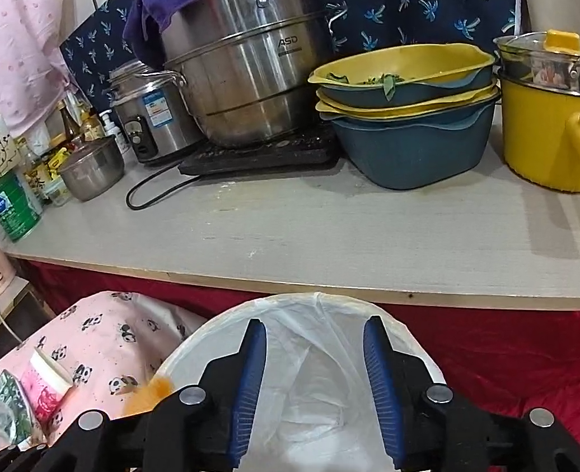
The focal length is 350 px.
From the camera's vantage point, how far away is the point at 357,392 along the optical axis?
358 millimetres

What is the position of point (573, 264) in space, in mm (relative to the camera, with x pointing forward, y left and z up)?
(227, -244, -24)

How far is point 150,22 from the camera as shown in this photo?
1.396 ft

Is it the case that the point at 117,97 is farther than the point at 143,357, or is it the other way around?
the point at 117,97

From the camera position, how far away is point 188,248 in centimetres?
42.6

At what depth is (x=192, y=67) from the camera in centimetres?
45.6

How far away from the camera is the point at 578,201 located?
283 mm

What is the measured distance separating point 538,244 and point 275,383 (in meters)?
0.315

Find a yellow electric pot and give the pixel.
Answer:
[564,131]

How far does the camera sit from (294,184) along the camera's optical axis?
0.487 m

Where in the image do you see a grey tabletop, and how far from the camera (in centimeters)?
[341, 236], 35.8 centimeters

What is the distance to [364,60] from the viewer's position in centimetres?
45.5

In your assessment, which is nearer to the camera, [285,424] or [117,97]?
[285,424]

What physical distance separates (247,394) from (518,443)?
7.4 cm

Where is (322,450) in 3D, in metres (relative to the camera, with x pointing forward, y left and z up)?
(0.416, -0.040, -0.297)

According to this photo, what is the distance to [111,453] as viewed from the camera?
65 mm

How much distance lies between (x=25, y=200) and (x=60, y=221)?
0.205 m

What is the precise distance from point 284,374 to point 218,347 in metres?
0.091

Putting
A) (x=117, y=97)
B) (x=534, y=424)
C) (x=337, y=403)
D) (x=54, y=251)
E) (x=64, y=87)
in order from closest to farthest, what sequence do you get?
1. (x=534, y=424)
2. (x=337, y=403)
3. (x=54, y=251)
4. (x=117, y=97)
5. (x=64, y=87)
